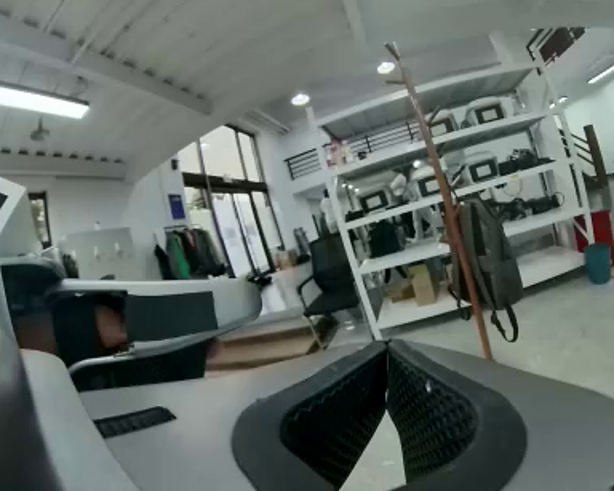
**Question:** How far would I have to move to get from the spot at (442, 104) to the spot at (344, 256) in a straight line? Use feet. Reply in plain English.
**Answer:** 5.6 feet or so.

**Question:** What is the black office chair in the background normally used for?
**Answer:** It is normally used for sitting on.

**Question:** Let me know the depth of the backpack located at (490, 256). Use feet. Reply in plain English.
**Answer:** Approximately 2.2 feet.

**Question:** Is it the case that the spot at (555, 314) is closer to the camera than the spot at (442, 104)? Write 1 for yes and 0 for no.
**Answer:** 1

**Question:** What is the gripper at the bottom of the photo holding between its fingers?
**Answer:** Nothing

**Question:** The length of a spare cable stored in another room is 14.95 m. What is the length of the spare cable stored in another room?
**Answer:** 14.95 m

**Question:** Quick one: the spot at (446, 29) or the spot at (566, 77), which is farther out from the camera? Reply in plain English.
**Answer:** My answer is the spot at (566, 77).

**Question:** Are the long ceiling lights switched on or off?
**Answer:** The ceiling lights are switched on.

